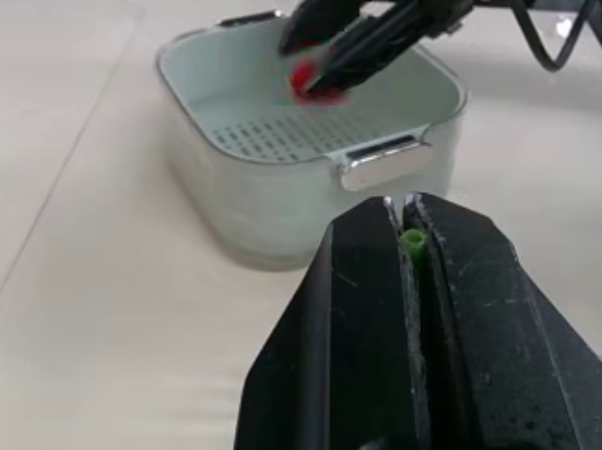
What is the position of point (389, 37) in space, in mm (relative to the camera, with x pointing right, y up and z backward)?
(43, 91, -347)

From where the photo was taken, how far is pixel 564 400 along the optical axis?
6.2cm

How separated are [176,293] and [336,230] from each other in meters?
0.304

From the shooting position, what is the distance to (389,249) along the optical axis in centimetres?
7.7

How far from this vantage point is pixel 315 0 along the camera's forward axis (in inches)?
14.80

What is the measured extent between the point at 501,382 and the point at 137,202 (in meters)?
0.380

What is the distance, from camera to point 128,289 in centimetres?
37.7

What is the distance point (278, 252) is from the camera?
370 mm

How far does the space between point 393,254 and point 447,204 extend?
15 mm

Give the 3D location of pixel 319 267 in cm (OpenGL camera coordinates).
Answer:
(0.2, -0.4, -7.7)

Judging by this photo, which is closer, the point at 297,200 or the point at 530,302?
the point at 530,302

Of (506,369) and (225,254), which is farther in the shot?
(225,254)

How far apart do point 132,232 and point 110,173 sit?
57mm

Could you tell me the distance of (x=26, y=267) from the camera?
1.271ft

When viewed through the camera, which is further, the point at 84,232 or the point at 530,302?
the point at 84,232

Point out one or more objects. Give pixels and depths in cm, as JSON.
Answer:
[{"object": "green stem", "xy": [412, 243], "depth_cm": 8.1}]

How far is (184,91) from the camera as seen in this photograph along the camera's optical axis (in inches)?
16.66

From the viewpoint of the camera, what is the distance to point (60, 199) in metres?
0.428
